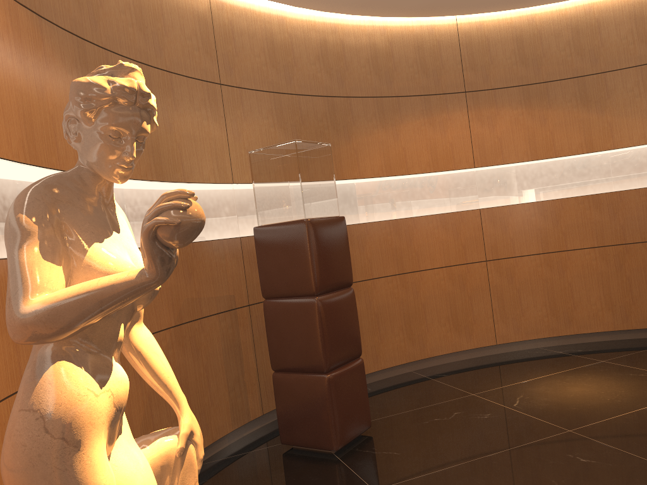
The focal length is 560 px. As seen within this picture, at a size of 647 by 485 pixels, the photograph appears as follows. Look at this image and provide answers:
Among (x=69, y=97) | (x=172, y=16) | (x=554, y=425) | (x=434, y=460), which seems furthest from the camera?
(x=172, y=16)

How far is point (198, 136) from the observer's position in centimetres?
393

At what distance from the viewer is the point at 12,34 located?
2.45 metres

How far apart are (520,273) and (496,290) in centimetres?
30

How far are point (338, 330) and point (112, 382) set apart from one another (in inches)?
97.1

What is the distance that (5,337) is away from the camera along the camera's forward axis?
83.2 inches

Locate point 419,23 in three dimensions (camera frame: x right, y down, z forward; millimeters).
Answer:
(920, -2104, 5386)

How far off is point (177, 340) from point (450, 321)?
2846mm

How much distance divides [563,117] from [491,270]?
5.43 feet

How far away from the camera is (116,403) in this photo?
1214 mm

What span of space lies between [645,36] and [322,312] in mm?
4228

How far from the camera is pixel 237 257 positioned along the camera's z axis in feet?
13.6

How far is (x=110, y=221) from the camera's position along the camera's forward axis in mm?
1299

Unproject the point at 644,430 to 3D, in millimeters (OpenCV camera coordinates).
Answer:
(1895, 1111, 3311)

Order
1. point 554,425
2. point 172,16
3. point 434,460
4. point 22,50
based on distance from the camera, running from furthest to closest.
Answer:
point 172,16, point 554,425, point 434,460, point 22,50

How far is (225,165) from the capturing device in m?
4.13

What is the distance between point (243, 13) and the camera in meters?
4.43

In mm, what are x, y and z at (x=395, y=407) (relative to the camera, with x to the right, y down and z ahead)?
(551, 1270, 4306)

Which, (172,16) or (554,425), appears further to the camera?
(172,16)

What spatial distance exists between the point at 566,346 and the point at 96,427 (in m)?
5.26

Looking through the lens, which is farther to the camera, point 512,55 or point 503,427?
point 512,55

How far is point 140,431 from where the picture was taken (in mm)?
3096

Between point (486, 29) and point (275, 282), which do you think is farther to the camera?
point (486, 29)
